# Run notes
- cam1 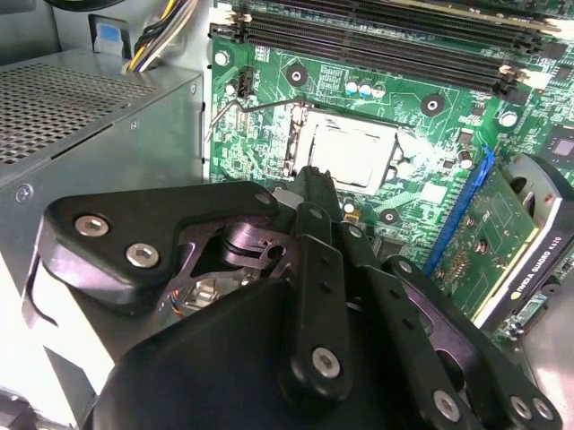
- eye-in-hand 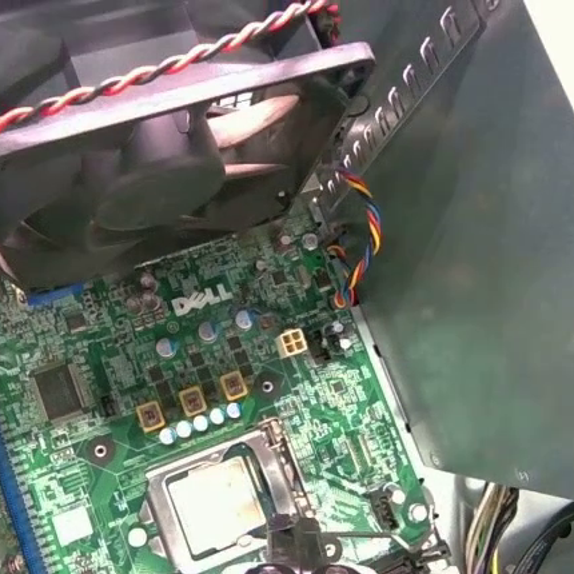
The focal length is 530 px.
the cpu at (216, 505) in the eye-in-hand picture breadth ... 3.4 cm
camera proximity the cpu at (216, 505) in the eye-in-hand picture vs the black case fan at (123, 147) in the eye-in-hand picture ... the black case fan
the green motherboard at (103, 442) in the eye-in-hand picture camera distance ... 21.9 cm
